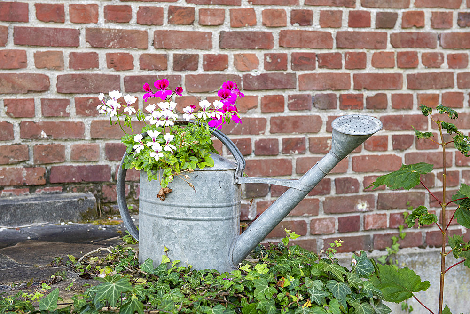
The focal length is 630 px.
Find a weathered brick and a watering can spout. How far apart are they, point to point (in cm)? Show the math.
Weathered brick: at (46, 36), depth ≈ 205.0 cm
Watering can spout: at (307, 182), depth ≈ 148.2 cm
Difference across the image ≈ 90.8 cm
Depth difference = 205.0 - 148.2 = 56.8 cm
Straight-line distance = √(difference across the image² + depth difference²) = √(90.8² + 56.8²) = 107.1 cm
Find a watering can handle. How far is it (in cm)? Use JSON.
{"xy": [124, 171], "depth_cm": 160.5}
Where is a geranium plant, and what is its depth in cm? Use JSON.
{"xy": [170, 131], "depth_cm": 155.9}
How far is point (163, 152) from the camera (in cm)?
147.3
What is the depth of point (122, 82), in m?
2.122
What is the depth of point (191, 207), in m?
1.498
